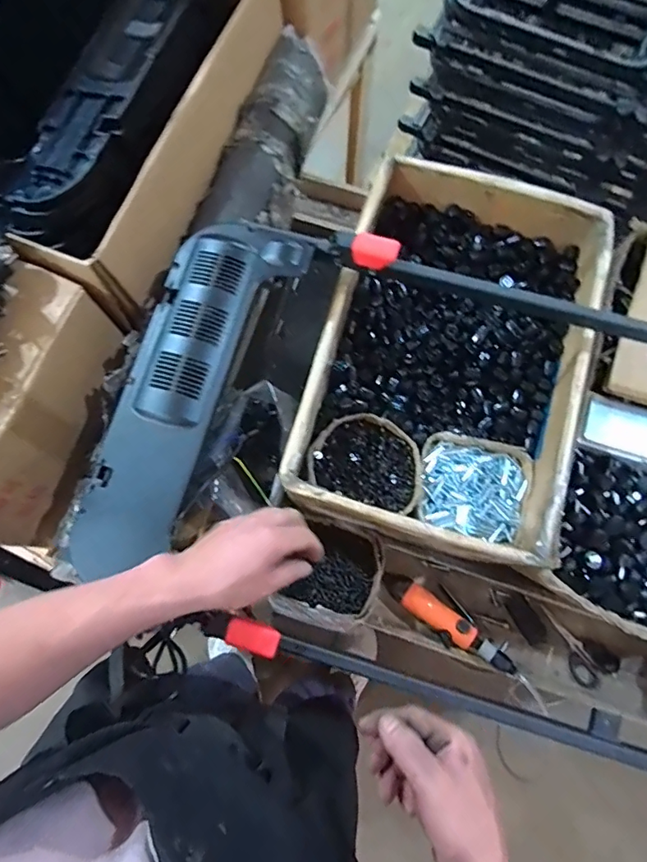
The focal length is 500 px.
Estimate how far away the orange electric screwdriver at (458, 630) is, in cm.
75.2
